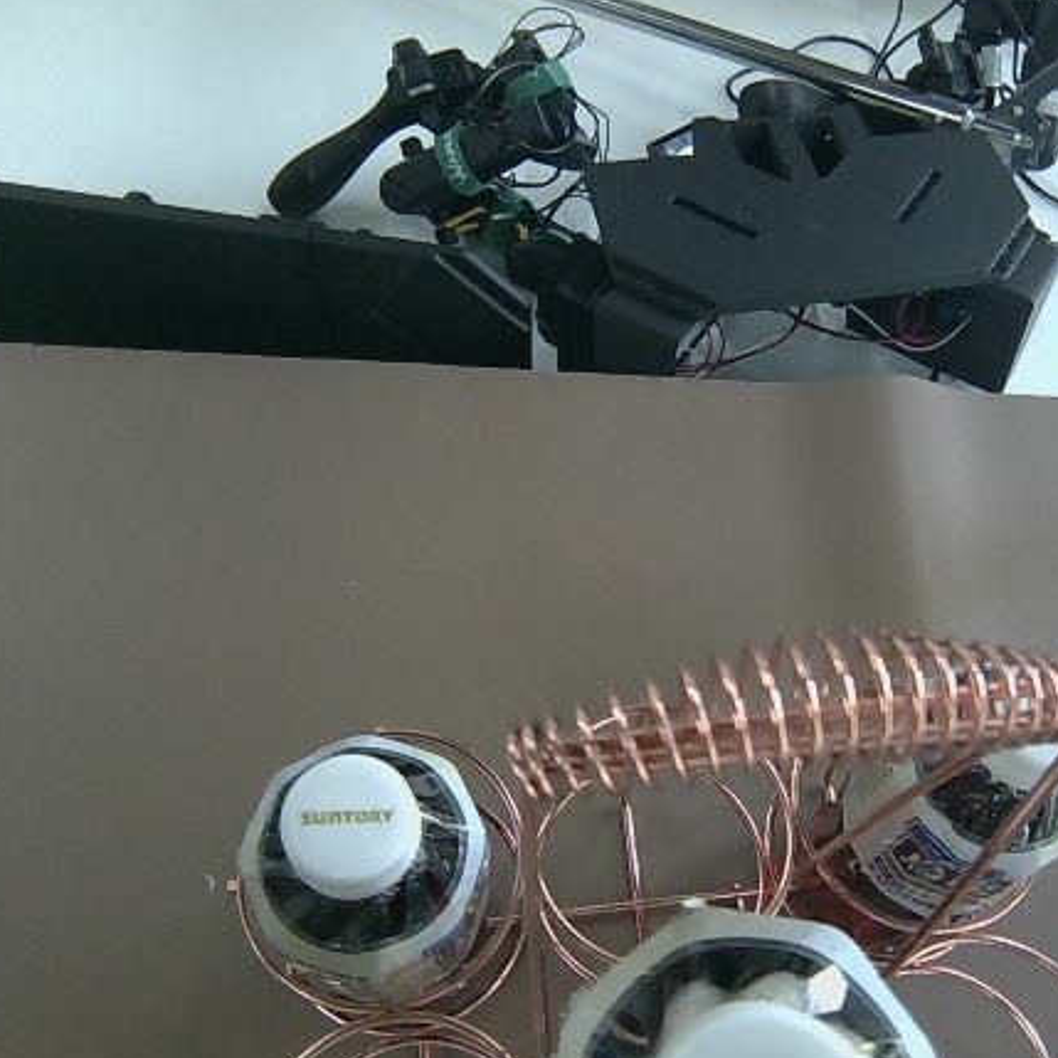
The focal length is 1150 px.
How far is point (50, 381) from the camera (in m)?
0.556
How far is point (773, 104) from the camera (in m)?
0.669
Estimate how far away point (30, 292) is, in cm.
60.1
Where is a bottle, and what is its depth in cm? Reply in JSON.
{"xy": [366, 844], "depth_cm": 25.4}
